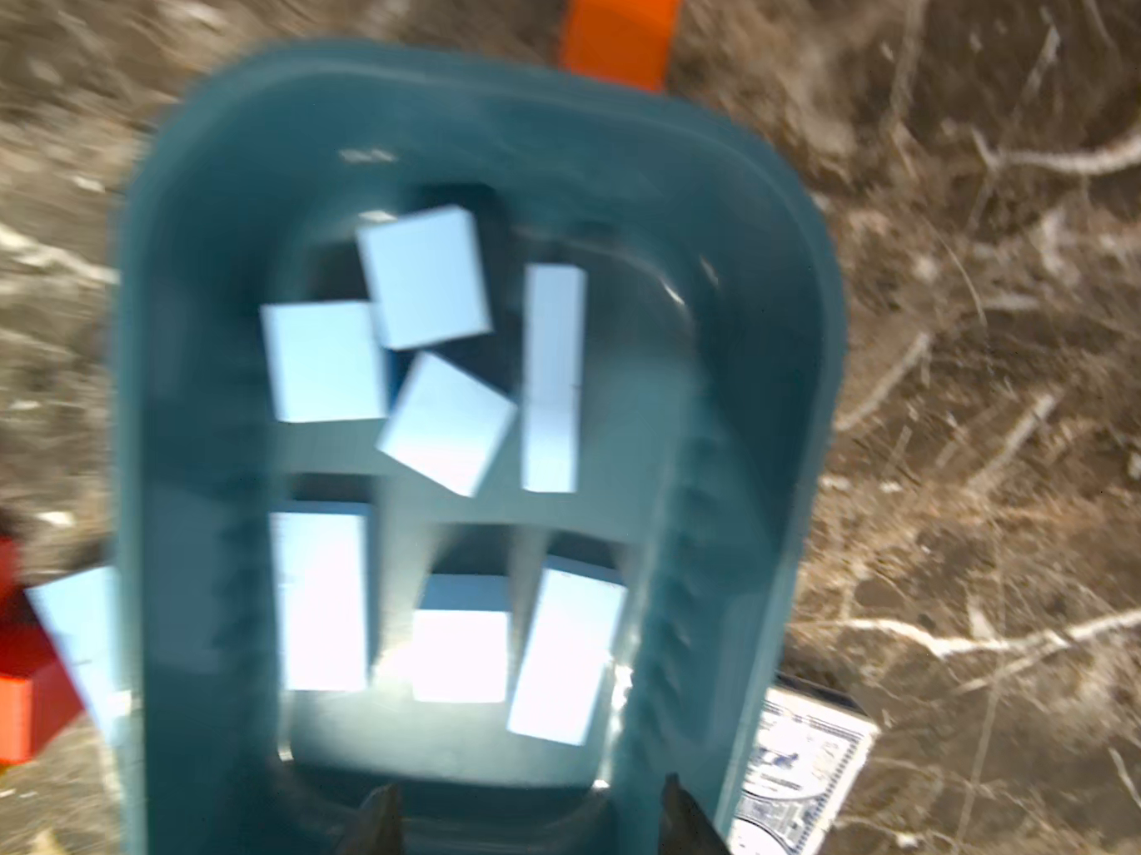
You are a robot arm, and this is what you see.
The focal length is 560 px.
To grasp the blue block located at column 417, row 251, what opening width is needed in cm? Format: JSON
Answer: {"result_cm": 3.1}
